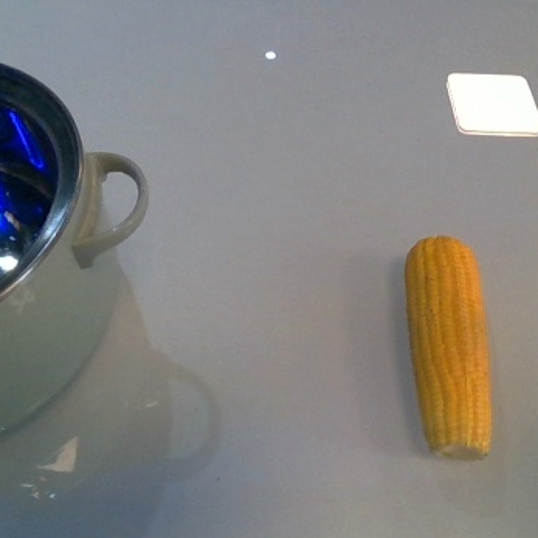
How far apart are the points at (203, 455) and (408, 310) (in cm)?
17.4
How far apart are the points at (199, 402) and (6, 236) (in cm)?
18.7
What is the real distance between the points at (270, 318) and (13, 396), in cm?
19.6
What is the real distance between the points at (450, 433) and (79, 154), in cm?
28.3
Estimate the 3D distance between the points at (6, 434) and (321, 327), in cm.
23.8
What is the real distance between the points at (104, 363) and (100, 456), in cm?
11.0
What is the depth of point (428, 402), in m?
0.386
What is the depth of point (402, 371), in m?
0.422
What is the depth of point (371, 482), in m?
0.398
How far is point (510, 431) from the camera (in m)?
0.406
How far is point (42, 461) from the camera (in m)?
0.454
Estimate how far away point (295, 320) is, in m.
0.484
